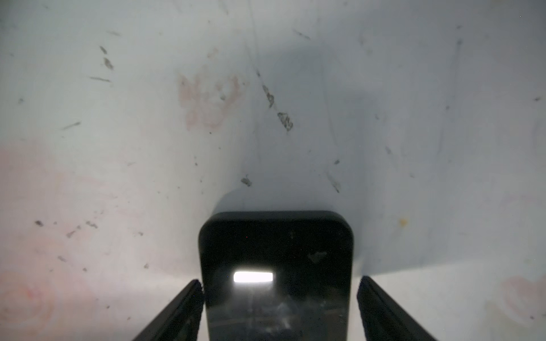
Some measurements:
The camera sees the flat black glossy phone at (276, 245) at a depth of 0.091 m.
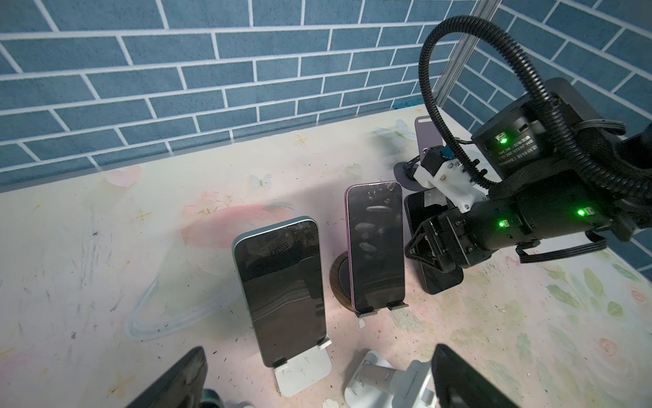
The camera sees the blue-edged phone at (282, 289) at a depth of 0.199 m.
